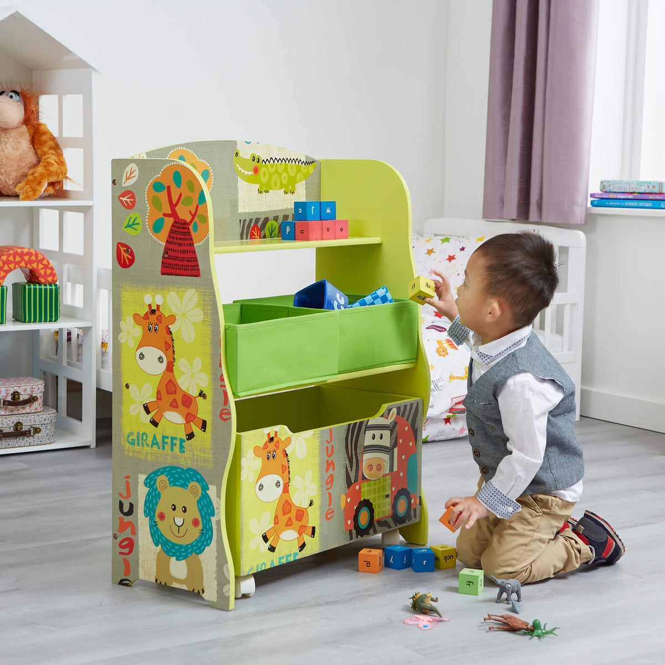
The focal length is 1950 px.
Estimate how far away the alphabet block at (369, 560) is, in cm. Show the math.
Edge pixels: (370, 548), (370, 572)
Physical span ≈ 4.6 cm
Span in pixels = 572 − 548 = 24 px
Depth = focal length × physical span ÷ span in pixels = 1950 × 4.6 ÷ 24 = 373.8 cm
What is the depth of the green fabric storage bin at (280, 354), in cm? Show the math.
Edge pixels: (225, 346), (338, 346)
Physical span ≈ 20.3 cm
Span in pixels = 338 − 225 = 113 px
Depth = focal length × physical span ÷ span in pixels = 1950 × 20.3 ÷ 113 = 350.3 cm
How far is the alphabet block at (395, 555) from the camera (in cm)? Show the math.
Edge pixels: (384, 557), (411, 557)
Physical span ≈ 5.1 cm
Span in pixels = 411 − 384 = 27 px
Depth = focal length × physical span ÷ span in pixels = 1950 × 5.1 ÷ 27 = 368.3 cm
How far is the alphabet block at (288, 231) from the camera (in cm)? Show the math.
Edge pixels: (287, 220), (287, 240)
Physical span ≈ 3.7 cm
Span in pixels = 240 − 220 = 20 px
Depth = focal length × physical span ÷ span in pixels = 1950 × 3.7 ÷ 20 = 360.8 cm
